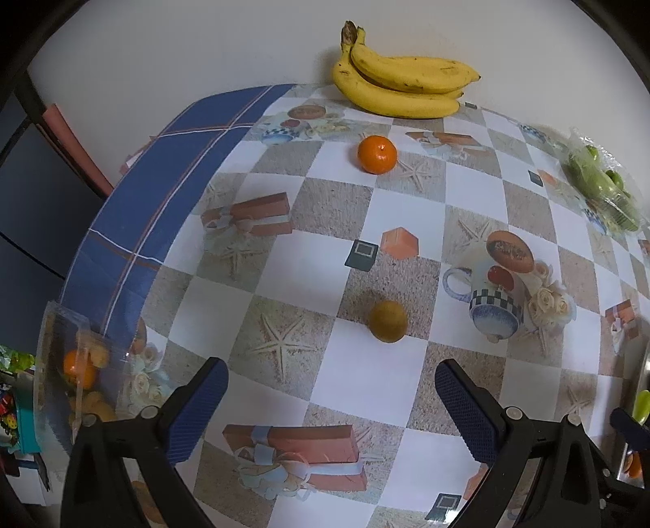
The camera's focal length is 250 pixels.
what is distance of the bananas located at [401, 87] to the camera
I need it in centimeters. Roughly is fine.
22 cm

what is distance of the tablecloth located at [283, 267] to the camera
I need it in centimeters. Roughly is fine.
19 cm

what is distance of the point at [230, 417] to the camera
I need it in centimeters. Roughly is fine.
15 cm

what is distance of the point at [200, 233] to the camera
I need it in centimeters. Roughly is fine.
22 cm

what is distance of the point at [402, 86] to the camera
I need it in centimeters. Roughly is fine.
22 cm

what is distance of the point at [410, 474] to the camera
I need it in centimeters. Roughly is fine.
12 cm

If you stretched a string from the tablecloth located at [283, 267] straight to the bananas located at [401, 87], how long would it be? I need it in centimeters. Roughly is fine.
26 cm

